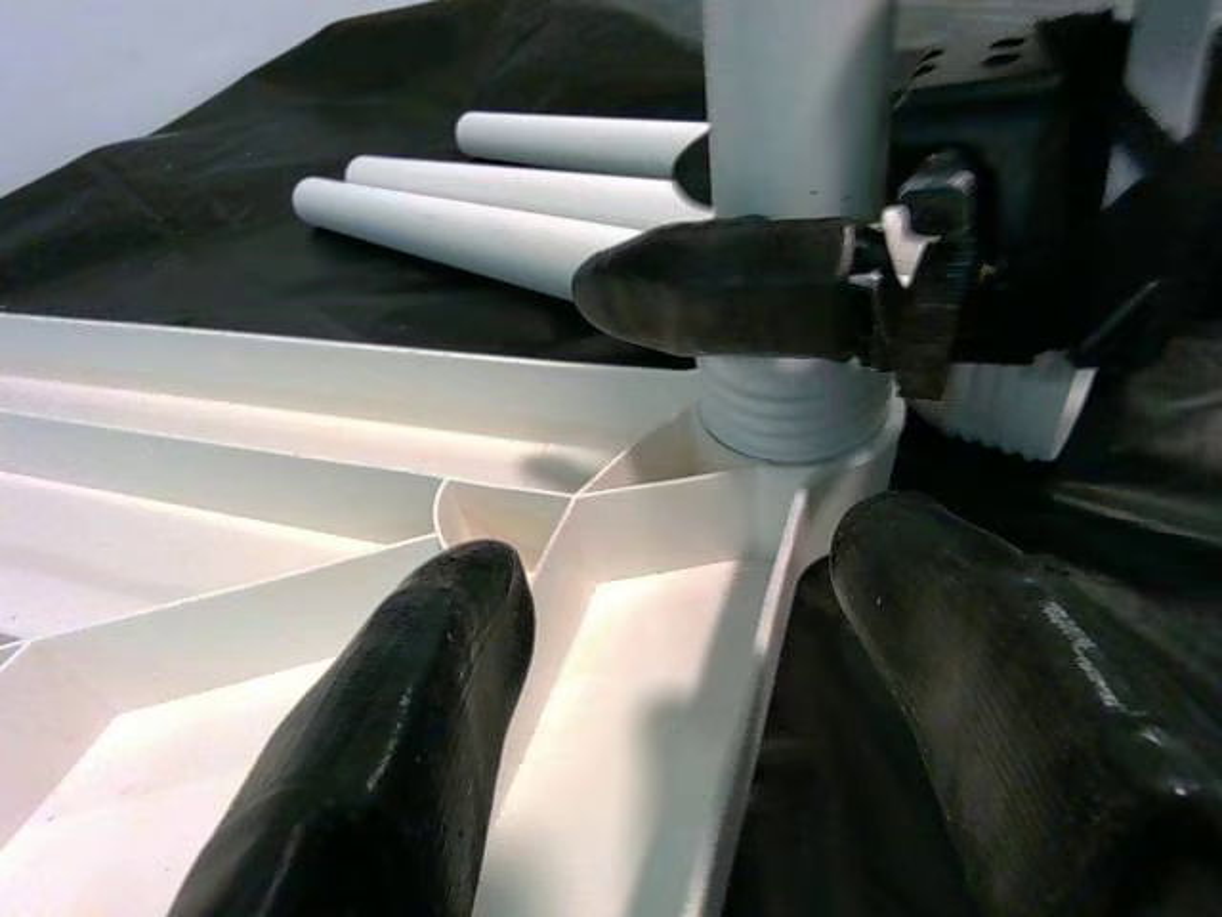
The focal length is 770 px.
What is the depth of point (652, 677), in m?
0.16
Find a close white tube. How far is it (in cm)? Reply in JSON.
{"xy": [527, 249], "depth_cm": 28.2}
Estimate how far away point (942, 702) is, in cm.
7.7
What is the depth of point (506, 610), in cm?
9.0
